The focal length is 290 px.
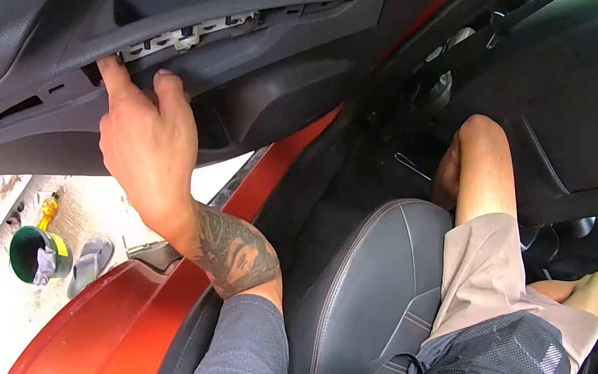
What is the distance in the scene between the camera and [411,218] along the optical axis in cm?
42.5

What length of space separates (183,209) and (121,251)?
82.9 cm

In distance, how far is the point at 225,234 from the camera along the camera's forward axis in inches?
10.06

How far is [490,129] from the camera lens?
0.430 m

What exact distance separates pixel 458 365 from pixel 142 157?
0.404 metres

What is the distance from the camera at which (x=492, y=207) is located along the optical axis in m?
0.380

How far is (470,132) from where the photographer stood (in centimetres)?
44.3

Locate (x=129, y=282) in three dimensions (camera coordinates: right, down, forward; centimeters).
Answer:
(-23.3, 12.6, 32.7)

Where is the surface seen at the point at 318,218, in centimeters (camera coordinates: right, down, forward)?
(4.6, 7.4, 68.4)

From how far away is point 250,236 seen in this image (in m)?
0.299

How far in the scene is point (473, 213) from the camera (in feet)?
1.292

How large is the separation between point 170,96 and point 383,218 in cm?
32.7

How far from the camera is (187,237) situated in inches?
7.80

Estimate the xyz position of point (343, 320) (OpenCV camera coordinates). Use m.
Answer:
(0.055, 0.169, 0.336)

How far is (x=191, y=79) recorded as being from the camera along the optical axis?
24.0 centimetres
